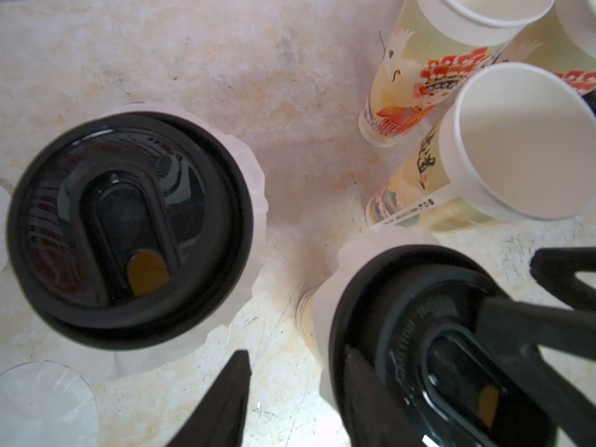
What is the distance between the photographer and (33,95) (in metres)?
0.285

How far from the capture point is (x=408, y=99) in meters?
0.229

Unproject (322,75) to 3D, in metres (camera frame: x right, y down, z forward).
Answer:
(0.033, -0.183, 0.332)

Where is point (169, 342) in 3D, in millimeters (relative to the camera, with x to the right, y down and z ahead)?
(-50, 43, 98)

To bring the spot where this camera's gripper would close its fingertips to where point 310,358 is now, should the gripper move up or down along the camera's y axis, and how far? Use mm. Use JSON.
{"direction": "down", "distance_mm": 81}

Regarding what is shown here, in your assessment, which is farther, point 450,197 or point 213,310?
point 450,197

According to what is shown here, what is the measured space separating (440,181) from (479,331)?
3.51 inches

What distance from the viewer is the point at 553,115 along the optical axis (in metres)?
0.155

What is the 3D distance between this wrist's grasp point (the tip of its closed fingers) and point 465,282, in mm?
71

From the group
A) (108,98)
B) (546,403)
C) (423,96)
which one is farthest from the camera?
(108,98)

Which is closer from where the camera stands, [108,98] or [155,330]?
[155,330]

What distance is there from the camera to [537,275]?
12.8 centimetres

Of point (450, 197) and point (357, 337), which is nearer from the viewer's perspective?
point (357, 337)

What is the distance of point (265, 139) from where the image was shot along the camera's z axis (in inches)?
11.99

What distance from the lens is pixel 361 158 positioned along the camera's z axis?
1.029ft

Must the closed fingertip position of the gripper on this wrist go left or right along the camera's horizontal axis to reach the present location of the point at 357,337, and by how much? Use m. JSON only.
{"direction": "right", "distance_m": 0.024}

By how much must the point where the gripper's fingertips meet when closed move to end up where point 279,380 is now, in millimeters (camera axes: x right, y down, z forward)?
(-18, 98, 159)

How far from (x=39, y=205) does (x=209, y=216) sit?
5.6 cm

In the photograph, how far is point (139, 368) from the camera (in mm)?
99

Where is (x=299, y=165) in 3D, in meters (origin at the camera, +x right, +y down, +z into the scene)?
(0.001, -0.065, 0.303)

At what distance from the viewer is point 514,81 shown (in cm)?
15.1

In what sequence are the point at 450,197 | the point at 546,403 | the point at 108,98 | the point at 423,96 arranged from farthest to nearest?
1. the point at 108,98
2. the point at 423,96
3. the point at 450,197
4. the point at 546,403

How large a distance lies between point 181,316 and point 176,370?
199 mm

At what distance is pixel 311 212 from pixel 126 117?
0.217 meters

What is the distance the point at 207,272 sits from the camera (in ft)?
0.297

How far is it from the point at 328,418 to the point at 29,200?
0.919 feet

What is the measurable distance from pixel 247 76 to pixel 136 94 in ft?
0.443
